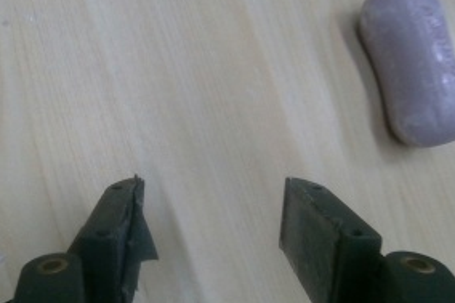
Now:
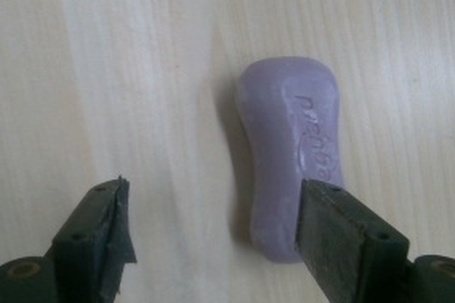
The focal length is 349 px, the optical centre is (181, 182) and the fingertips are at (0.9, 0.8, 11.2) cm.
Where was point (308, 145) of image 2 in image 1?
[435, 42]
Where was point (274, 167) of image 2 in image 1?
[411, 64]
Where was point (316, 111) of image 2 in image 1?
[435, 17]
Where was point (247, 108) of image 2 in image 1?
[379, 22]
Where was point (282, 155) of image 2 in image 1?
[418, 53]
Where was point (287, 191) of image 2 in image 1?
[430, 78]
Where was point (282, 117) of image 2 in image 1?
[412, 23]
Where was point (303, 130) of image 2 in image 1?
[429, 32]
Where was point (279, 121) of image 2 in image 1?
[410, 26]
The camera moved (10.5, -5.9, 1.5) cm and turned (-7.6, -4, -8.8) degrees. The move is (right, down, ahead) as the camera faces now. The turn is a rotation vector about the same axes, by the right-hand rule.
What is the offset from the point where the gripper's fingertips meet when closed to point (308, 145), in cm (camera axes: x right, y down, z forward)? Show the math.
In image 1: (435, 42)
Lens distortion: small
With the camera's turn undone = (435, 42) rotated by (7.6, 4, 8.8) degrees = (516, 23)
Disparity in x = 516 − 308 = 208 px
Pixels from centre = 516 − 181 = 335 px
Depth = (focal length × move right − pixels from centre × move ahead) / disparity = (349 × 10.5 − 335 × 1.5) / 208 = (3664.5 − 502.5) / 208 = 3162 / 208 = 15.2 cm
Right of the camera = (x − centre x) × depth / focal length = (308 − 181) × 15.2 / 349 = 5.5 cm
Down from the camera = (y − centre y) × depth / focal length = (145 − 182) × 15.2 / 349 = -1.6 cm
From the fingertips = (right, down, depth) − fingertips = (5.5, -1.6, 15.2) − (0.9, 0.8, 11.2) = (4.6, -2.4, 4.0) cm
If I closed now, would that point be between the fingertips? no
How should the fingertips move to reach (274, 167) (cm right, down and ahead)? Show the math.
In image 1: (411, 64)
Lens distortion: small
With the camera's turn undone = (411, 64) rotated by (7.6, 4, 8.8) degrees = (482, 45)
Disparity in x = 482 − 274 = 208 px
Pixels from centre = 482 − 181 = 301 px
Depth = (focal length × move right − pixels from centre × move ahead) / disparity = (349 × 10.5 − 301 × 1.5) / 208 = (3664.5 − 451.5) / 208 = 3213 / 208 = 15.4 cm
Right of the camera = (x − centre x) × depth / focal length = (274 − 181) × 15.4 / 349 = 4.1 cm
Down from the camera = (y − centre y) × depth / focal length = (167 − 182) × 15.4 / 349 = -0.7 cm
From the fingertips = (right, down, depth) − fingertips = (4.1, -0.7, 15.4) − (0.9, 0.8, 11.2) = (3.2, -1.5, 4.2) cm
If I closed now, would that point be between the fingertips? no
